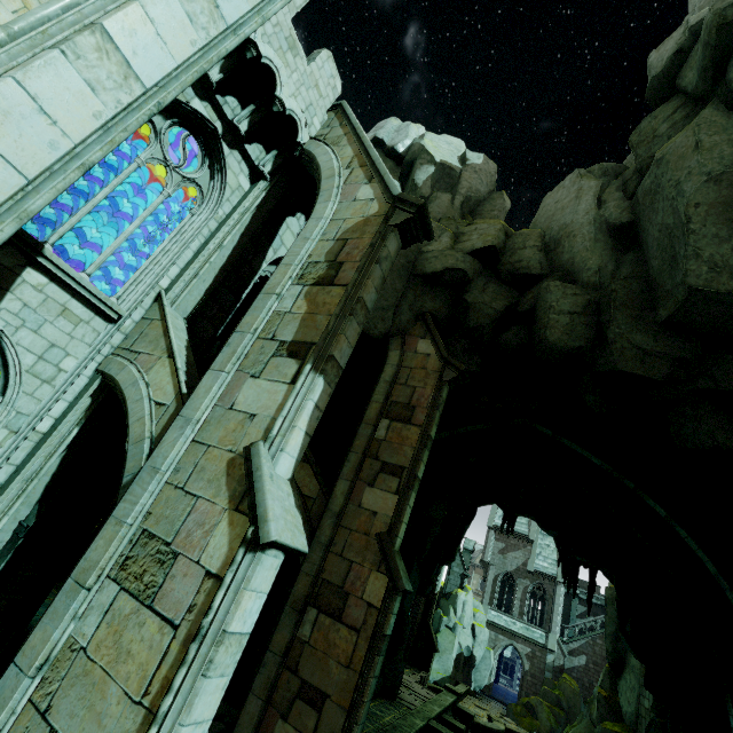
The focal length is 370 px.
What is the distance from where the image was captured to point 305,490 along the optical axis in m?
11.2

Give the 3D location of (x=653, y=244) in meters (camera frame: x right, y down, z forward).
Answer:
(7.75, -3.30, 9.91)

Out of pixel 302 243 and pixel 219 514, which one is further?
pixel 302 243

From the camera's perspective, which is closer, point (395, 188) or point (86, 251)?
point (395, 188)

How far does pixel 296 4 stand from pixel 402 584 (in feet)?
50.5

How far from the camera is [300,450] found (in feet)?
18.0

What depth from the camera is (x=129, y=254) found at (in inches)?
457

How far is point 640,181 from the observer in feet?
37.8

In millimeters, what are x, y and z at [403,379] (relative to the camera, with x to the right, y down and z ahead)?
(1236, 437, 12172)

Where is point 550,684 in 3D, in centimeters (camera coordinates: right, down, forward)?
(1743, 3013, 3475)

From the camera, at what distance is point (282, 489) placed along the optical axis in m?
5.01

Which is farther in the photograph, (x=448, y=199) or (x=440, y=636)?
(x=440, y=636)

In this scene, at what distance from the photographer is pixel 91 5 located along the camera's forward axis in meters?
2.78

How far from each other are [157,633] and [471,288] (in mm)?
12647

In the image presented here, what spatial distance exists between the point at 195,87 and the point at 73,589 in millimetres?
10737

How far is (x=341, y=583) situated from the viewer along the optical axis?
928cm

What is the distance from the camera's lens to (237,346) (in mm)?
6559

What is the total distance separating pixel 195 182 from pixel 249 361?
21.2 feet

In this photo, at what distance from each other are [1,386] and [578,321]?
13687 millimetres

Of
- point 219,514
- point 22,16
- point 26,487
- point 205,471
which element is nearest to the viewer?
point 22,16

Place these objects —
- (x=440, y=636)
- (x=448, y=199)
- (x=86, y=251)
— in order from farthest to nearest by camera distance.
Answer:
(x=440, y=636) → (x=448, y=199) → (x=86, y=251)

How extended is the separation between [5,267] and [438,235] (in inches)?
510

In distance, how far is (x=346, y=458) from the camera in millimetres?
11188
